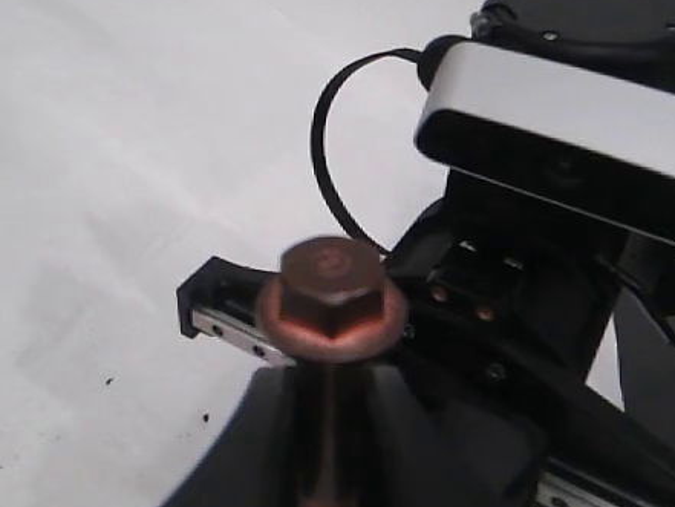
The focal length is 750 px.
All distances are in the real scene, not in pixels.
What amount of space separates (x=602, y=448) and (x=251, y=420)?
117mm

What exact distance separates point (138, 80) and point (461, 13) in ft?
1.055

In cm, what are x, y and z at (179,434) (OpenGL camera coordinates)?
(-6.5, -7.4, -31.4)

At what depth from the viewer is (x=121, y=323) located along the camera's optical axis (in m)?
0.341

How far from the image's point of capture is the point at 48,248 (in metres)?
0.351

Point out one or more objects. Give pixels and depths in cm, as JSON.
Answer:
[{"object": "bolt", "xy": [326, 417], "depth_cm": 10.2}]

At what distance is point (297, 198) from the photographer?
50.1 cm

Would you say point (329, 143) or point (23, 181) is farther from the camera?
point (329, 143)

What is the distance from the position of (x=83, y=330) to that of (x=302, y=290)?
258mm

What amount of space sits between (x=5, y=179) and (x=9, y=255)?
0.053 m

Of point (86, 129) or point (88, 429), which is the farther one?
point (86, 129)

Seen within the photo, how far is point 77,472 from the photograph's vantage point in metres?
0.278

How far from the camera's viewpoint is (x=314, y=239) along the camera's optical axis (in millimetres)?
100

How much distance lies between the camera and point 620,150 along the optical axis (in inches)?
6.10

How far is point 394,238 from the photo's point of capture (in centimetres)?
52.8

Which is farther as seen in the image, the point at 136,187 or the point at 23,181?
the point at 136,187

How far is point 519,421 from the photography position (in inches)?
6.97

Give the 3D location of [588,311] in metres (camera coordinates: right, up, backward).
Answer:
(0.068, -0.016, -0.209)
